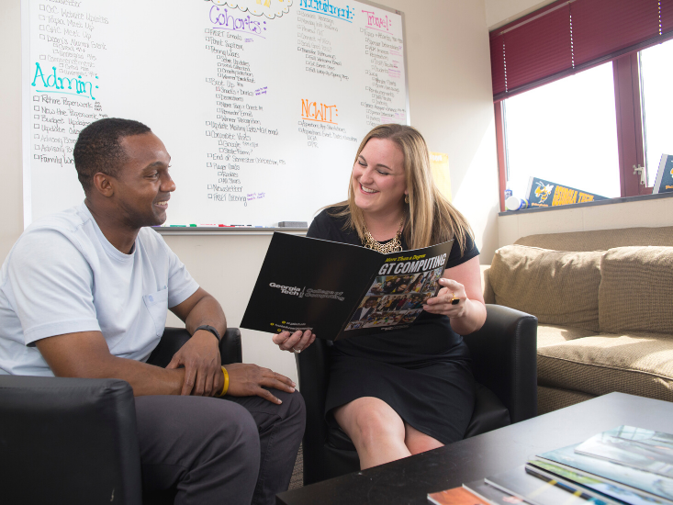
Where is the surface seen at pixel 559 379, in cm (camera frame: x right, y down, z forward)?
(82, 47, 174)

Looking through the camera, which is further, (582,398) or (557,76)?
(557,76)

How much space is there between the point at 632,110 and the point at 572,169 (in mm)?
442

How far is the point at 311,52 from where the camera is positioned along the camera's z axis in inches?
99.1

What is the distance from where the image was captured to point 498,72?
11.2ft

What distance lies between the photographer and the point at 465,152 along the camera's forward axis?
127 inches

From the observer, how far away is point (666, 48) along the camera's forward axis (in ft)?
8.57

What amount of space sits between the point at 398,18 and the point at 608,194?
5.48 ft

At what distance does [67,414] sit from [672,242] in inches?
97.5

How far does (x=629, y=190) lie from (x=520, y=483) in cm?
261

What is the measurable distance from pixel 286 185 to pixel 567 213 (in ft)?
5.72

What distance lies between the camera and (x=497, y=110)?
347cm

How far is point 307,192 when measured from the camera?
245cm

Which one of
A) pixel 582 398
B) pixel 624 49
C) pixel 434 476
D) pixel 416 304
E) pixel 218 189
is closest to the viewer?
pixel 434 476

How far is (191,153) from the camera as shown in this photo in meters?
2.09

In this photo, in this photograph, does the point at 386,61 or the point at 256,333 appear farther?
the point at 386,61

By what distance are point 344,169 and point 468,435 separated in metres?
1.73

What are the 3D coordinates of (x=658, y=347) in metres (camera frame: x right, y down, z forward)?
(1.15, 0.34, 1.69)

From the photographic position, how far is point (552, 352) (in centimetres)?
180

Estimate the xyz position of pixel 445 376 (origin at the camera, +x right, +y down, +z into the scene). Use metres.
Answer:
(0.30, 0.34, 1.27)

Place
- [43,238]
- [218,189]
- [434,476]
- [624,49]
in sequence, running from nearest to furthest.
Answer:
[434,476] < [43,238] < [218,189] < [624,49]

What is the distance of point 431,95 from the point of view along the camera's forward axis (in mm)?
3098

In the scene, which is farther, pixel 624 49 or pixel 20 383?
pixel 624 49
